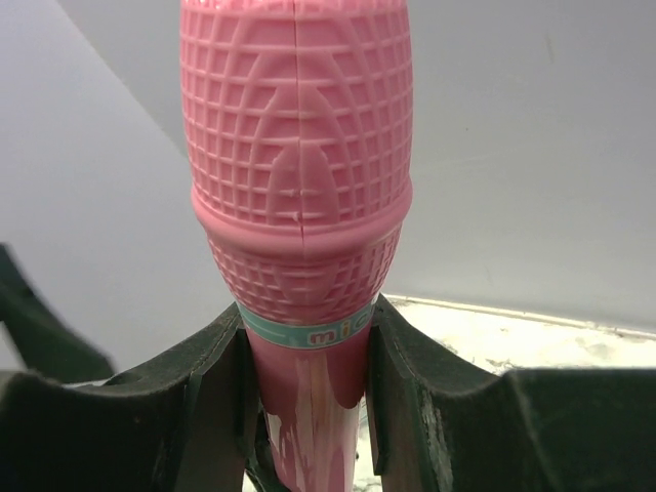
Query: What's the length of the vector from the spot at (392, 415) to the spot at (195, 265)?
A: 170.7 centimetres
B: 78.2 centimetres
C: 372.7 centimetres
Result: B
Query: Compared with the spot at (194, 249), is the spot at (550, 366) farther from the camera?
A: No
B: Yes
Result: A
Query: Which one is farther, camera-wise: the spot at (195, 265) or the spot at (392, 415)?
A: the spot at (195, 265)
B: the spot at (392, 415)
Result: A
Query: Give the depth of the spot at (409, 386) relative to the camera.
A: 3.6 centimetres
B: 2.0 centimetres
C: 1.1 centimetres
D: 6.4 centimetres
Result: D
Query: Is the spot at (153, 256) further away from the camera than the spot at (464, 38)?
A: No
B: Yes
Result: B
